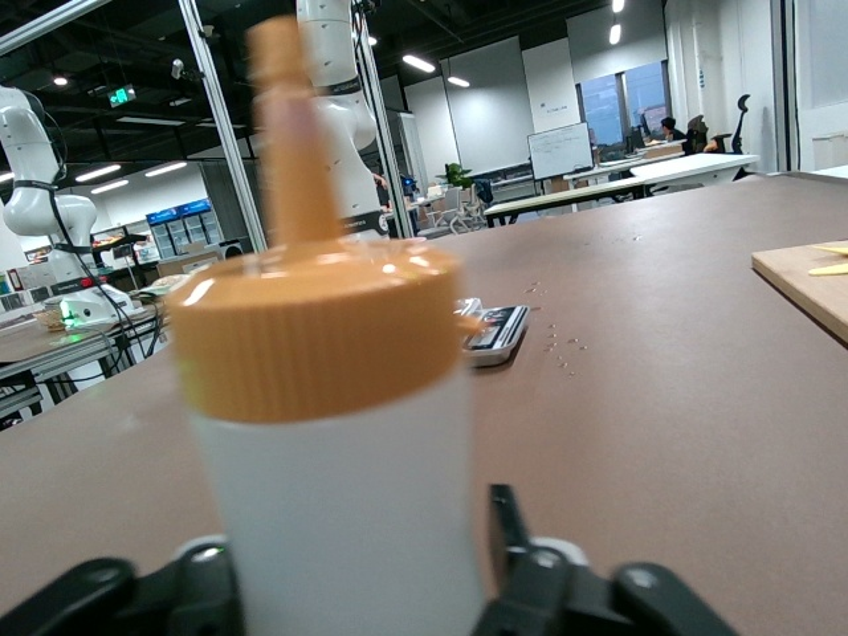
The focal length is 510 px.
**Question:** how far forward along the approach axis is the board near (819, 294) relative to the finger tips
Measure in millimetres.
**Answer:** About 269 millimeters

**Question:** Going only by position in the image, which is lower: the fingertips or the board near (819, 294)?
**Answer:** The fingertips

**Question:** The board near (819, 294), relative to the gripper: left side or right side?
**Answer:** Right

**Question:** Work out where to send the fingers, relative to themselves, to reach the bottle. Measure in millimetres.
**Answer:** 8 millimeters left, 65 millimeters up, 75 millimeters back

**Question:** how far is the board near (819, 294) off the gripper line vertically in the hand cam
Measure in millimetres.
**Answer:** 50 millimeters up

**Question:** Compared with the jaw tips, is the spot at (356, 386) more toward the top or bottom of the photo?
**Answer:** Top

